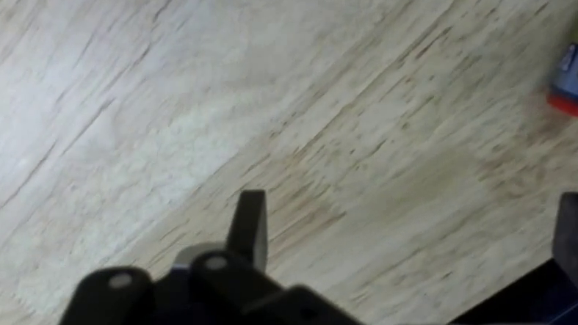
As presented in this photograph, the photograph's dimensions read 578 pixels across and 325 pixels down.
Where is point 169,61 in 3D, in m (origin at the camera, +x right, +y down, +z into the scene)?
(-0.048, -0.041, 0.218)

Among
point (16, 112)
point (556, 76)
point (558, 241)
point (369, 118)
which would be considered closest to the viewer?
point (558, 241)

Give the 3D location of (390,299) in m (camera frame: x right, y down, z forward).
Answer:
(0.046, 0.062, 0.245)

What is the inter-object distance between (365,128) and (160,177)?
0.304ft

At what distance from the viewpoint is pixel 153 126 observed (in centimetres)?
23.0

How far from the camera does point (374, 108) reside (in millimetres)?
211

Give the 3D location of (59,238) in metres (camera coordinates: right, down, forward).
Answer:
(-0.108, 0.036, 0.261)

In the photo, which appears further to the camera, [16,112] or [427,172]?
[16,112]

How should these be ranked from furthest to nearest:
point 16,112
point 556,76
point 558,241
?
point 16,112, point 556,76, point 558,241

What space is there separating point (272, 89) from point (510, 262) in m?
0.12

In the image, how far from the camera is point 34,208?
25.7 cm

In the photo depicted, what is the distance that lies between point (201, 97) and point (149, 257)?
85 millimetres

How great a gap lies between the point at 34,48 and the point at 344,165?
0.449ft

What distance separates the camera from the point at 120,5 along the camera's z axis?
0.21 m

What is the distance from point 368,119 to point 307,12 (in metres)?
0.05

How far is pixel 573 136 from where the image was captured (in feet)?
0.66

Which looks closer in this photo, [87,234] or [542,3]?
[542,3]

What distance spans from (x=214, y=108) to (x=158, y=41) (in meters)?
0.03

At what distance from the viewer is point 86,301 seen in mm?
104

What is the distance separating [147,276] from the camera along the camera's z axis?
0.370 feet

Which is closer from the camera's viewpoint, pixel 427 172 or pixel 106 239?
pixel 427 172

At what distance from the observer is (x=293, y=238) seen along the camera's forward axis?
240mm

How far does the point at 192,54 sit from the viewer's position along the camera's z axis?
0.21m
